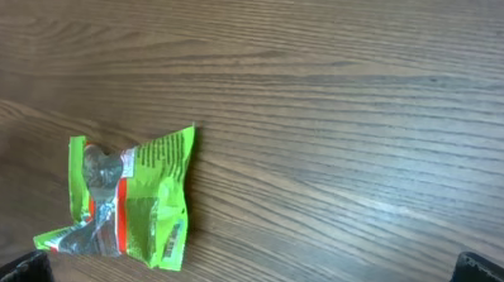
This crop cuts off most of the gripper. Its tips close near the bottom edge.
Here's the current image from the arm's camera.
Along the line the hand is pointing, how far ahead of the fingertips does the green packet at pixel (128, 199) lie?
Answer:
approx. 0.24m
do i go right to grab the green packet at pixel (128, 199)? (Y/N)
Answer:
N
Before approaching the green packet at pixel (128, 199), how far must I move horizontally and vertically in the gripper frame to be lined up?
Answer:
left: 0.11m, down: 0.15m
